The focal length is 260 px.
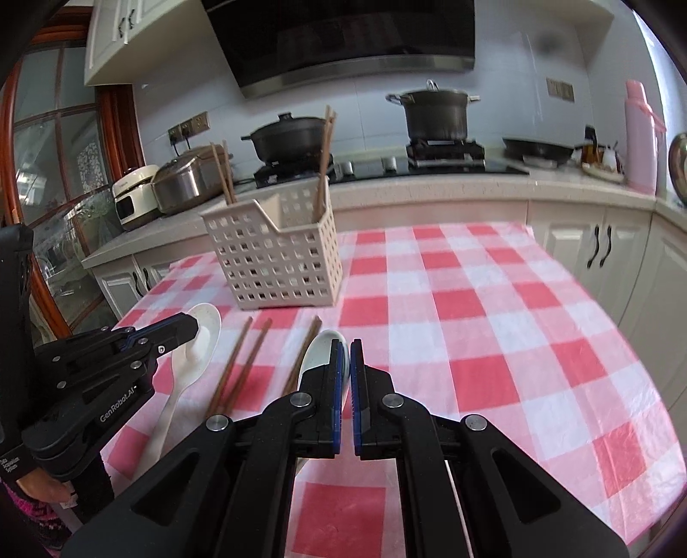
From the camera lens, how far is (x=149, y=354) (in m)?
0.115

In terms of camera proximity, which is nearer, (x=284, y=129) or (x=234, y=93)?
(x=284, y=129)

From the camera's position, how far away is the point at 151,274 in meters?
0.689

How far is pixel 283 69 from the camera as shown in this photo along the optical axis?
71.3 cm

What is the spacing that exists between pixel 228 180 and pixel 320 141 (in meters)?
0.474

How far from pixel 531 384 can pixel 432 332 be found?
4.62 inches

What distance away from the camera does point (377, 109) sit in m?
0.878

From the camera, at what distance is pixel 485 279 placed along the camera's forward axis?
0.323 meters

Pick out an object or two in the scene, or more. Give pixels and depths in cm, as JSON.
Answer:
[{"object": "table", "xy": [493, 343], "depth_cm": 22.8}, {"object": "chopsticks", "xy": [248, 367], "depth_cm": 25.7}]

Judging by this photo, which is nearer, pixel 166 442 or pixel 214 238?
pixel 166 442

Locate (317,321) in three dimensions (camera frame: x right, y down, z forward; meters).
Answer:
(-0.033, 0.044, 0.307)

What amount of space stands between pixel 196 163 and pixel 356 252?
0.696 m

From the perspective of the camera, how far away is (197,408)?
0.212 meters

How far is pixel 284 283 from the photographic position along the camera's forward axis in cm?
32.2

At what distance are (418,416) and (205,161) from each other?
0.994 m

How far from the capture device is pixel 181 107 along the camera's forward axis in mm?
884

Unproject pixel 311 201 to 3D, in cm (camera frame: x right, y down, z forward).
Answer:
(-4.3, -10.9, 33.6)

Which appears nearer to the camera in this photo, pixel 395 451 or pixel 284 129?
pixel 395 451
